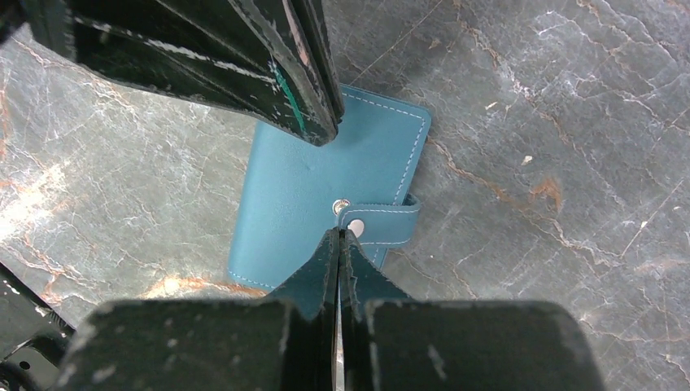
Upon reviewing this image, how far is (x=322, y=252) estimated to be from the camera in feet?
0.371

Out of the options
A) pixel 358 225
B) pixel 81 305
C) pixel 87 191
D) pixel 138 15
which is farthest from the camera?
pixel 81 305

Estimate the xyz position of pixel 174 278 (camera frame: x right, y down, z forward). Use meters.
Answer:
(-0.095, 0.046, 0.198)

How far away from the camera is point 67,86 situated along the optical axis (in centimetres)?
17.0

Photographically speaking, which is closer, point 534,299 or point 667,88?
point 667,88

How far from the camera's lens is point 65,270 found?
19.9cm

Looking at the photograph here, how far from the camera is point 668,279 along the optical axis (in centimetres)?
18.9

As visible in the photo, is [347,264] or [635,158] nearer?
[347,264]

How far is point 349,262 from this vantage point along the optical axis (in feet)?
0.339

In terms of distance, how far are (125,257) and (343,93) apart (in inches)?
5.97

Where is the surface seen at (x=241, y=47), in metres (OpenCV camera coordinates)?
(-0.028, -0.040, 0.095)

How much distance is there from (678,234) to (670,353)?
76 millimetres

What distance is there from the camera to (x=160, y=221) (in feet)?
0.618

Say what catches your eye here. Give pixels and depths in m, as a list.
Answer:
- card holder (297, 187): 0.159 m

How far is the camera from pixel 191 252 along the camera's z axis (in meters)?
0.193

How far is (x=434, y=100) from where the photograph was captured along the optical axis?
6.55 inches

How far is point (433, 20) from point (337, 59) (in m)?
0.046

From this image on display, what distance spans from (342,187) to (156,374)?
0.436 ft
